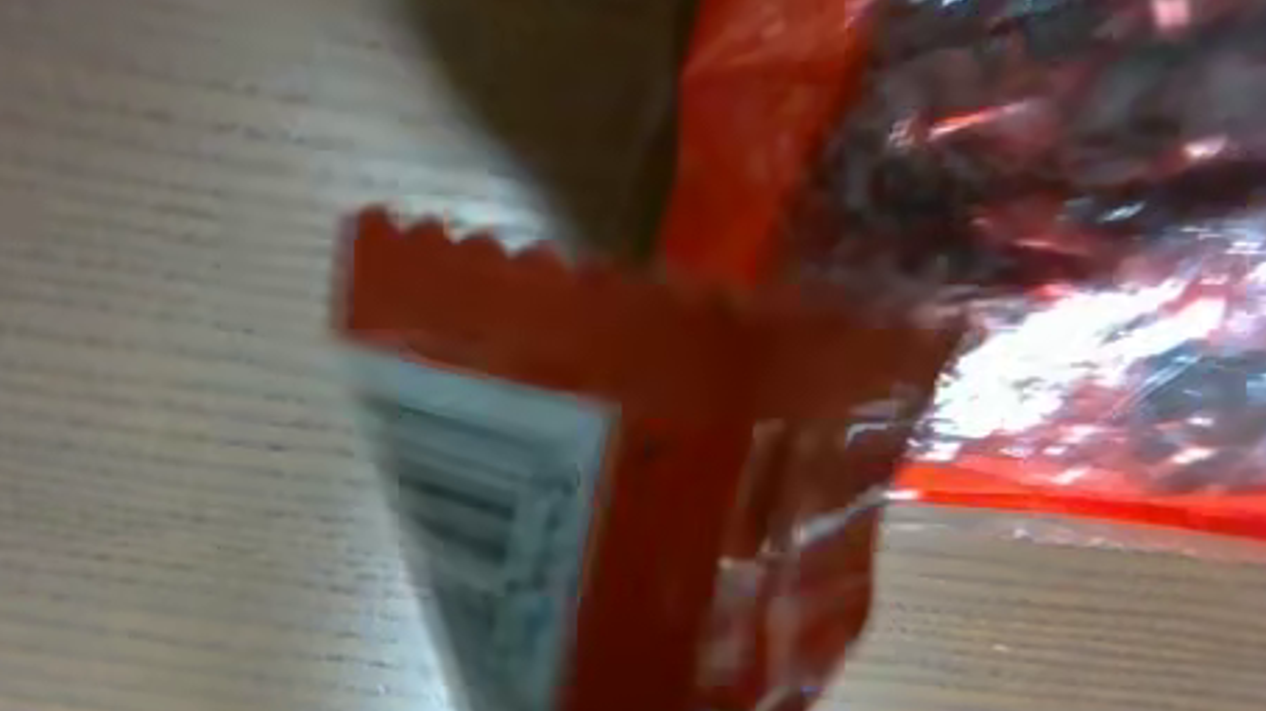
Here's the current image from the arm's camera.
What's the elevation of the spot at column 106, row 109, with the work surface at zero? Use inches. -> 0.0 inches
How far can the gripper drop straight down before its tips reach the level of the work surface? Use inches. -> 1.9 inches
